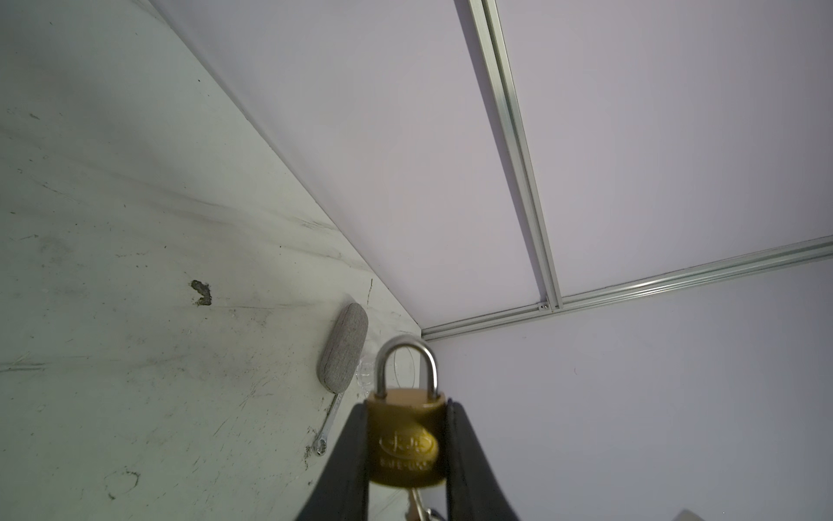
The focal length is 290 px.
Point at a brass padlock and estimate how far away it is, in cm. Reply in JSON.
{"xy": [406, 413], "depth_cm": 8.2}
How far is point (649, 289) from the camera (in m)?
0.70
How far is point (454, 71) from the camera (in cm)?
44.1
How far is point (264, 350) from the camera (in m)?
0.40
